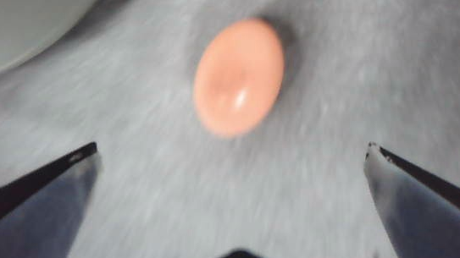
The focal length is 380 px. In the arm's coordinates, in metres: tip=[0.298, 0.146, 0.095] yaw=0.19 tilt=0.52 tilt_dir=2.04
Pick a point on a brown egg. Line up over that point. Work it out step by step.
Brown egg: at (238, 80)
Going straight down, the gripper lands at: (255, 143)
Error right in the image ≈ -0.005 m
Error up in the image ≈ 0.031 m
Image right, in the arm's axes = (cos(yaw), sin(yaw)) = (cos(0.19), sin(0.19)) = (0.982, 0.189)
Image up, in the arm's axes = (-sin(yaw), cos(yaw)) = (-0.189, 0.982)
Move = error right * image right + error up * image up = -0.005 * (0.982, 0.189) + 0.031 * (-0.189, 0.982) = (-0.011, 0.029) m
Target = tip + move = (0.298, 0.146) + (-0.011, 0.029) = (0.287, 0.175) m
Distance to move = sqrt((-0.011)^2 + 0.029^2) = 0.031 m
Lined up to begin with (within 0.02 m)? 0.031 >= 0.02, so no
